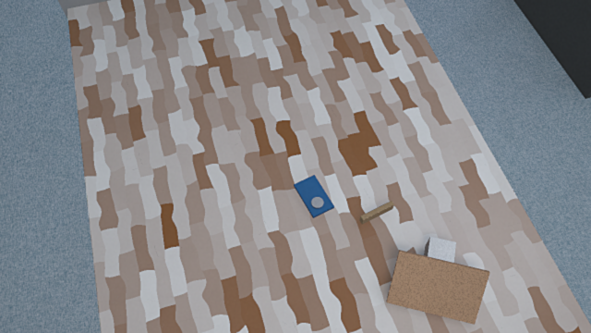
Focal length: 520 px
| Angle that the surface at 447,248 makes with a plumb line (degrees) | 90 |
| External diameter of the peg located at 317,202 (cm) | 2.5 |
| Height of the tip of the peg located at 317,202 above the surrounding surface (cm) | 0.6 |
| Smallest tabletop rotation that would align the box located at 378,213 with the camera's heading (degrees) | 62 |
